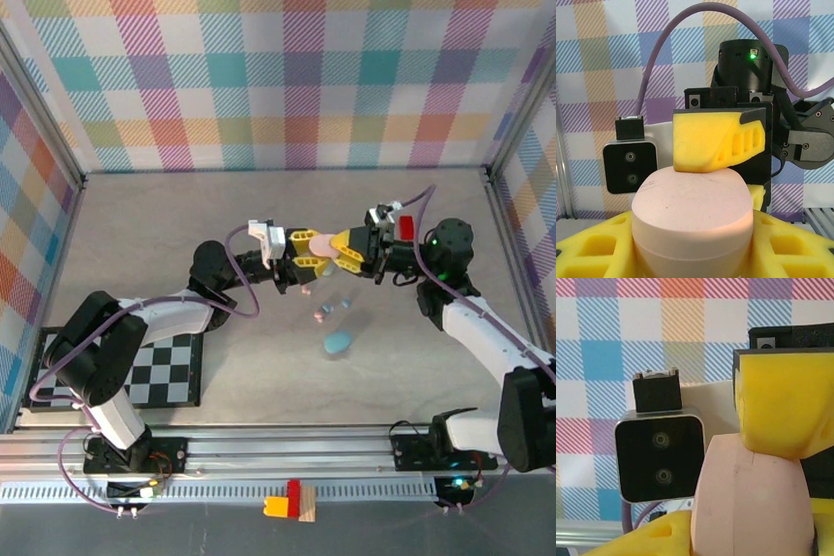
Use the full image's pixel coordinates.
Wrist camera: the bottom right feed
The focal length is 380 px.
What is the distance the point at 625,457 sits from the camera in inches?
7.23

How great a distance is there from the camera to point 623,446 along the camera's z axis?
183 mm

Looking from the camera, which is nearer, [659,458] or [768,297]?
[659,458]

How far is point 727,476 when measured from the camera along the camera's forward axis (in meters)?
0.085

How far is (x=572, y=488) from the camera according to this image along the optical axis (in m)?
0.956

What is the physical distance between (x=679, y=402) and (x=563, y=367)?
2.376 feet

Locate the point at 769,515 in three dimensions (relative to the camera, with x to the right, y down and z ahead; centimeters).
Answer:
(1.5, 2.0, 7.7)

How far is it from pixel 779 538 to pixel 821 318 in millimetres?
717

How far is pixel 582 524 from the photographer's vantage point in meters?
0.986

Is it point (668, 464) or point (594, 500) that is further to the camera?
point (594, 500)

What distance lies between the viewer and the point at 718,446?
0.323 feet

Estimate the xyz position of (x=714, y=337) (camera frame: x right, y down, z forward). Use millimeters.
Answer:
(40, -162, 769)

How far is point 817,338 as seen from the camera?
160mm

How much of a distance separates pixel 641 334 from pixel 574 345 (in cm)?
14.7

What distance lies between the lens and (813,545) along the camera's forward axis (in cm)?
7.3

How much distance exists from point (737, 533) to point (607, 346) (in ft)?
2.571

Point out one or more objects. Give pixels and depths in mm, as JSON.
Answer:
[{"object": "case", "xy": [752, 531], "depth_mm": 75}]

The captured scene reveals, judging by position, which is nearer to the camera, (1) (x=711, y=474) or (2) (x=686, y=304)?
(1) (x=711, y=474)
